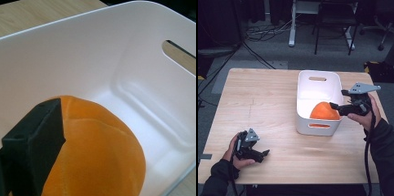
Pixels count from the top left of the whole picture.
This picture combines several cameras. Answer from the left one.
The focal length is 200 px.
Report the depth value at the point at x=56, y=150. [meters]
0.091 meters
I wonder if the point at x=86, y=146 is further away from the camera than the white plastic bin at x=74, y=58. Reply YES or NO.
NO
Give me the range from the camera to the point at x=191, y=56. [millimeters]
417 millimeters
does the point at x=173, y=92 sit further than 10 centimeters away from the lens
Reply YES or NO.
YES
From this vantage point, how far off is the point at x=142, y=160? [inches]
6.5 inches
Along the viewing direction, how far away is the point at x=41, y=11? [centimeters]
49.6 centimeters
